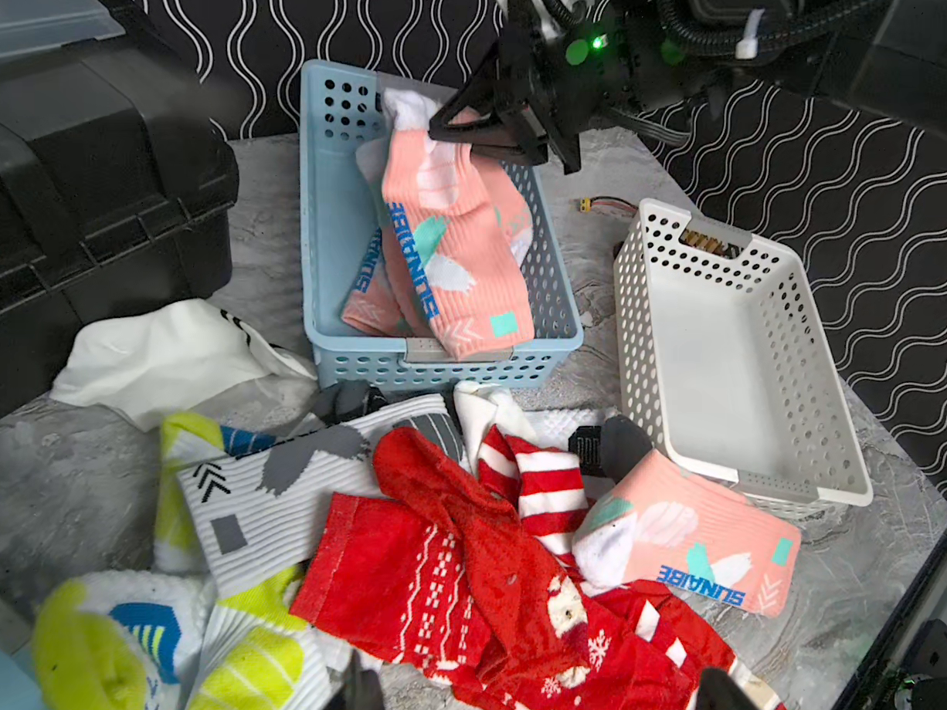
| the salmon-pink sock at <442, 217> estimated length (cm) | 21.5 |
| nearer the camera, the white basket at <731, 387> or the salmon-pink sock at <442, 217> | salmon-pink sock |
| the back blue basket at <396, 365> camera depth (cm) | 39.4 |
